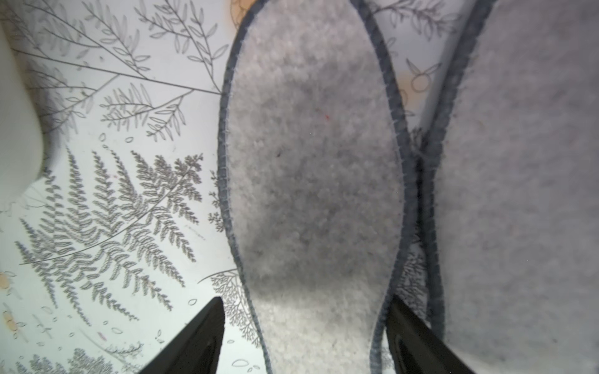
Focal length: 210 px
the grey felt insole at (313, 178) distance along gripper axis (centimeters)	1.5
L/R offset to the grey felt insole at (313, 178) (centimeters; use signs: + is right)	0.4
